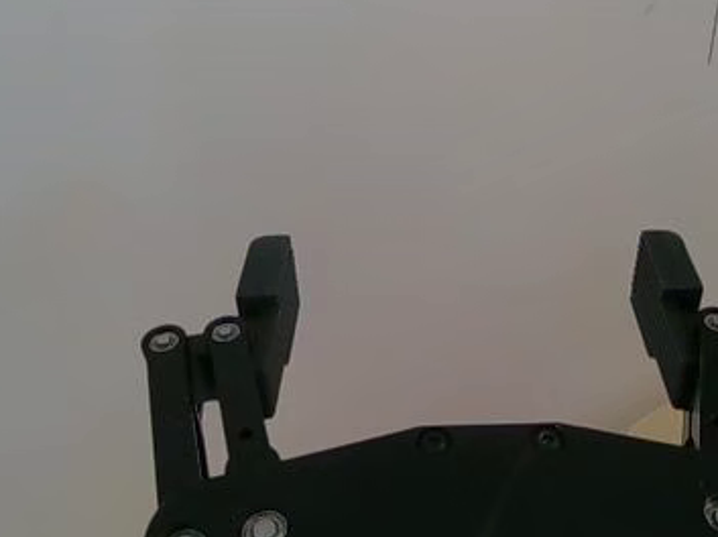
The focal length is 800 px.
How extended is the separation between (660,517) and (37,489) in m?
0.33

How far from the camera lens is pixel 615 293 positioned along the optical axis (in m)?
0.57

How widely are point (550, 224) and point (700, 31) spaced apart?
0.609 ft

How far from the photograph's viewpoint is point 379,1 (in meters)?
0.40

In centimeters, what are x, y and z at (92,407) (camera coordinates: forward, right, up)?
(38.4, -11.7, -6.1)

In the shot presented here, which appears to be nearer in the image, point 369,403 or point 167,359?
point 167,359

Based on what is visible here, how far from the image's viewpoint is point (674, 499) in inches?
4.39

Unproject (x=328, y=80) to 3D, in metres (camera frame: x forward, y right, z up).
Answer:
(0.401, -0.015, 0.095)

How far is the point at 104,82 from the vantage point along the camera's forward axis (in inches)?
13.64

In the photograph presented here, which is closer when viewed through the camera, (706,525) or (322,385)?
(706,525)

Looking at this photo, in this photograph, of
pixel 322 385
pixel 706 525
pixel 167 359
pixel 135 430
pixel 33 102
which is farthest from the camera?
pixel 322 385

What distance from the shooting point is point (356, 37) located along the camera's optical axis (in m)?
0.40

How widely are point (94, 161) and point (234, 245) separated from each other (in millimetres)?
78

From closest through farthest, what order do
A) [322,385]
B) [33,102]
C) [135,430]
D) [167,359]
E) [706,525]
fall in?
[706,525] < [167,359] < [33,102] < [135,430] < [322,385]

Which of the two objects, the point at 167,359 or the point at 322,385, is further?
the point at 322,385

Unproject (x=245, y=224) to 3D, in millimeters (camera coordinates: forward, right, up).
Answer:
(400, -54, 22)

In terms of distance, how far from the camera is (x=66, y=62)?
336 millimetres

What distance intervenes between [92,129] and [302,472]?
0.27m

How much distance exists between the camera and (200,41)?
1.184 feet

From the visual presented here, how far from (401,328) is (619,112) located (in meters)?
0.21

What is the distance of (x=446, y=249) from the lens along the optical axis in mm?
476

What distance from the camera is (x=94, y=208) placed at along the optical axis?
36.1 centimetres

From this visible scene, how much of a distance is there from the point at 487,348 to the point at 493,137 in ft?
0.45
